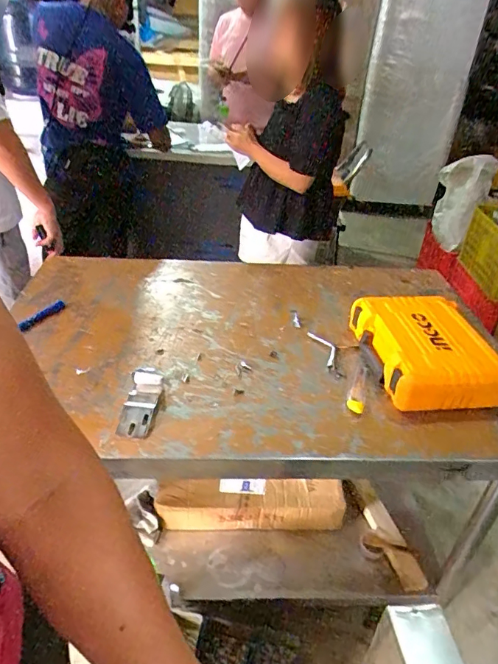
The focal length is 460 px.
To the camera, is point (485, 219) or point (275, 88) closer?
point (275, 88)

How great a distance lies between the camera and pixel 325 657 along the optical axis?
1133mm

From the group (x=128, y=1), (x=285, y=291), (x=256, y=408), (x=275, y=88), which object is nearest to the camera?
(x=256, y=408)

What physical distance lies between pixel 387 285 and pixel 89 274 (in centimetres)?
87.7

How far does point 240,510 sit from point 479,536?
24.35 inches

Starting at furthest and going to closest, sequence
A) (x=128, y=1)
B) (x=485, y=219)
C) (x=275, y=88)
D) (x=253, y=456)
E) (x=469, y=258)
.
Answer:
(x=469, y=258) > (x=485, y=219) > (x=128, y=1) > (x=275, y=88) > (x=253, y=456)

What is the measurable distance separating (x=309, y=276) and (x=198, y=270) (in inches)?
12.80

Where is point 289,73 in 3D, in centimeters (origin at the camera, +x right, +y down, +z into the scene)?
(12.1, -78.0, 139.7)

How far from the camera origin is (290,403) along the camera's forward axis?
0.918 meters

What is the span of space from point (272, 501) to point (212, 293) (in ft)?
2.035

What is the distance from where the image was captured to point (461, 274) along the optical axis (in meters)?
2.510

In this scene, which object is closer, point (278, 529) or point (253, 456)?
point (253, 456)

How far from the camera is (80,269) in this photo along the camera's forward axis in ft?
4.393

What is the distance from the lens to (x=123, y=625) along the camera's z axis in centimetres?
33.9

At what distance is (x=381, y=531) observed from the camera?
1.387m

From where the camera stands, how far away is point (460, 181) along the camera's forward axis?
2395 mm

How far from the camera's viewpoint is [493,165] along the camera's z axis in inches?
88.55

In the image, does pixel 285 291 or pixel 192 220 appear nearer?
pixel 285 291

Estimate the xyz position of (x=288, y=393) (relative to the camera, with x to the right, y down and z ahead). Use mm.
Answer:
(80, 125, 938)

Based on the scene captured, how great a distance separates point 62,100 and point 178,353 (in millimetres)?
1258

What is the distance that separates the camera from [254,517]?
1.346 m

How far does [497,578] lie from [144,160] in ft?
6.962

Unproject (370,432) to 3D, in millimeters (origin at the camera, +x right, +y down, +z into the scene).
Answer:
(229, 189, 870)
